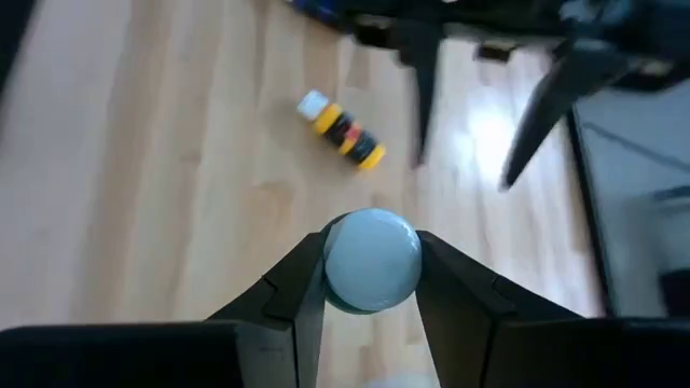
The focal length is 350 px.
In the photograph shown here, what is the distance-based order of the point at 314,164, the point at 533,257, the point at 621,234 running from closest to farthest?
the point at 314,164 < the point at 533,257 < the point at 621,234

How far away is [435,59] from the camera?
0.629ft

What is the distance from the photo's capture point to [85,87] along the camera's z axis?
28.8 centimetres

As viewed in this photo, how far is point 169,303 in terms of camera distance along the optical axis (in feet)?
0.905

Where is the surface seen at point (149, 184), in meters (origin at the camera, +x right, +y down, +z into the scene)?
(-0.161, -0.005, 0.291)

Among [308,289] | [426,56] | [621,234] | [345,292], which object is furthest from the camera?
[621,234]

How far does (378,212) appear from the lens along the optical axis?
0.099 metres

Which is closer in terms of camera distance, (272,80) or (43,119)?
(43,119)

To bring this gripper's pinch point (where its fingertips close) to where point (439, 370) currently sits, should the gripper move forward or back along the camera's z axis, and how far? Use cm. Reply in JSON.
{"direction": "back", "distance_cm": 1.7}

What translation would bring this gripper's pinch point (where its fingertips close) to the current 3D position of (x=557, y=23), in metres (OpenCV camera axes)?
(0.099, -0.105, 0.070)

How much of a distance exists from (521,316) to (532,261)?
487 mm

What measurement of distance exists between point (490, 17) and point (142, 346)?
8.31 inches

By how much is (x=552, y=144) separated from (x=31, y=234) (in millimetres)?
668

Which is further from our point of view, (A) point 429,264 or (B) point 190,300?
(B) point 190,300

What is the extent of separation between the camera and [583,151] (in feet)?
1.972

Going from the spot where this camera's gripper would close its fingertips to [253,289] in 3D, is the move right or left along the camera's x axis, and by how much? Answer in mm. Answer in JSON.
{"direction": "left", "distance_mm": 29}

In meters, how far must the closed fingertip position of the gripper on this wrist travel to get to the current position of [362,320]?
0.261

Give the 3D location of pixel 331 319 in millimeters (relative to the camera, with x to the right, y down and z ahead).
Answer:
(-12, 121, 333)

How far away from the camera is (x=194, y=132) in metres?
0.319

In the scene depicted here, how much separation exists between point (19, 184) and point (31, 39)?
0.120m

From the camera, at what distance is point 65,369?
0.120ft

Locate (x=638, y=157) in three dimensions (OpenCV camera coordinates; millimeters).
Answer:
(1916, -216, 2273)

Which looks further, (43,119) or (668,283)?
(668,283)

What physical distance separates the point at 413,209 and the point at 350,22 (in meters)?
0.245

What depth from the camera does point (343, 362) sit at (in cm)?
32.7

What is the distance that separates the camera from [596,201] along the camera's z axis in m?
0.572

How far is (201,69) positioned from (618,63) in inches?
12.70
